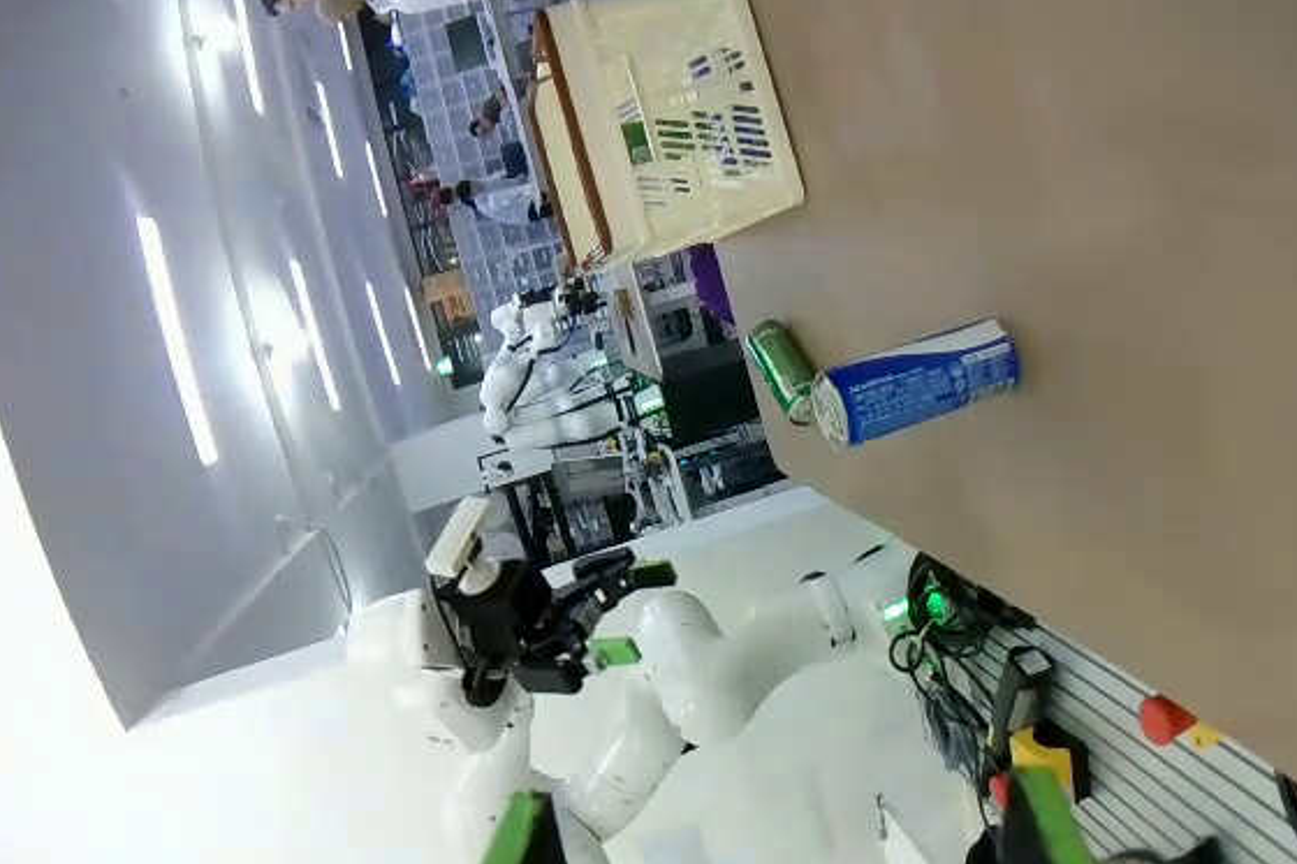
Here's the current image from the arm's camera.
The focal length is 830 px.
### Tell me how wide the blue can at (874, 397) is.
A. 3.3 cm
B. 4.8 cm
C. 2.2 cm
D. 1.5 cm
B

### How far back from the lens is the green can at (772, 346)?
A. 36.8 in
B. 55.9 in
A

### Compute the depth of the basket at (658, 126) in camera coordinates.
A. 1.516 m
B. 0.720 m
B

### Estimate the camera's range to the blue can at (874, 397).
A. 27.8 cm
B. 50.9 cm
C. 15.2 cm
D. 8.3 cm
B

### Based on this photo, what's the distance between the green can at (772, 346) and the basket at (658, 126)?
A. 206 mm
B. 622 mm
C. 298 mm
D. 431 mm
C

